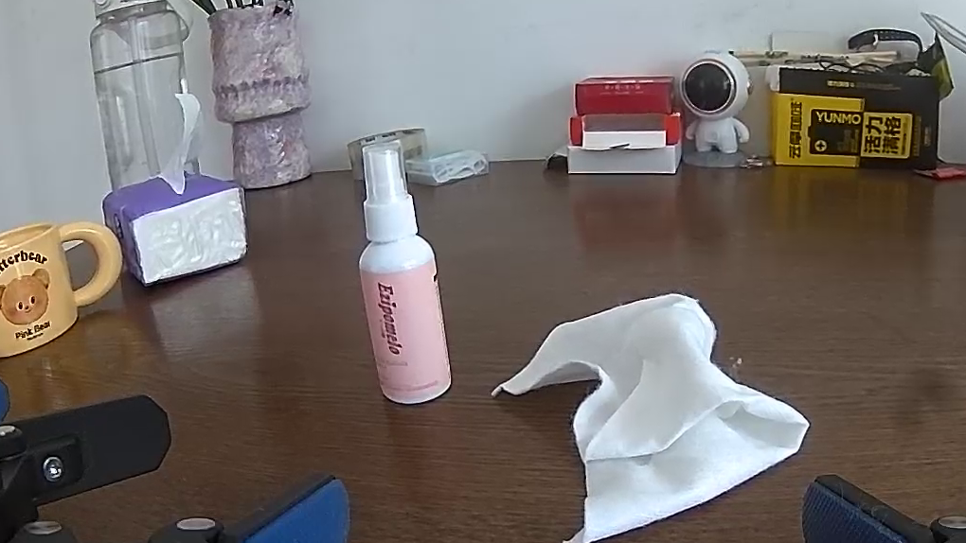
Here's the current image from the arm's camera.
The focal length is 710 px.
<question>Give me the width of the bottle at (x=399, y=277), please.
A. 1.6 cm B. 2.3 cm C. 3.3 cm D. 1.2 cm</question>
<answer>C</answer>
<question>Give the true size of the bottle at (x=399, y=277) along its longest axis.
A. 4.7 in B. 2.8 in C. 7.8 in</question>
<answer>A</answer>
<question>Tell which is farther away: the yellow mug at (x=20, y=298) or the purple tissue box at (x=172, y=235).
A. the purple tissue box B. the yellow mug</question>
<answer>A</answer>
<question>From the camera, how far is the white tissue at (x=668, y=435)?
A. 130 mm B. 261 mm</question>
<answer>B</answer>
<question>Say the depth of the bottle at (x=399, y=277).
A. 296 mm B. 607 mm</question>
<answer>A</answer>
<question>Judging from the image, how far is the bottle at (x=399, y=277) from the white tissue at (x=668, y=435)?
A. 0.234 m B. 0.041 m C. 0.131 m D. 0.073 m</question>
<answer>C</answer>
